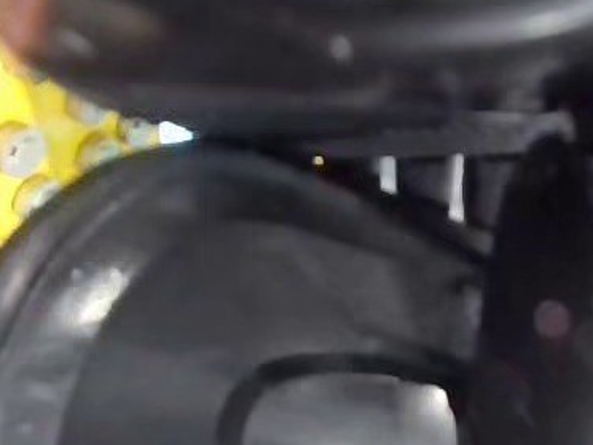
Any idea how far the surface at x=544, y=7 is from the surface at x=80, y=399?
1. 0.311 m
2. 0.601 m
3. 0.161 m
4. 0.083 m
4.

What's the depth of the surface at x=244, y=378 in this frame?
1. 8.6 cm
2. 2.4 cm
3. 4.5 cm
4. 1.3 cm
1.

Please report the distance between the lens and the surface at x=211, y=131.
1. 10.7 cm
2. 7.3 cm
2.

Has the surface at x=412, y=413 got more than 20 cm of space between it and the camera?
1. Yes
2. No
2.

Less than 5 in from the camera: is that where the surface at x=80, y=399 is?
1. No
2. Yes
2.

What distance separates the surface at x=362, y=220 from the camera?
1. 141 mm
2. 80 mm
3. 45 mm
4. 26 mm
2.

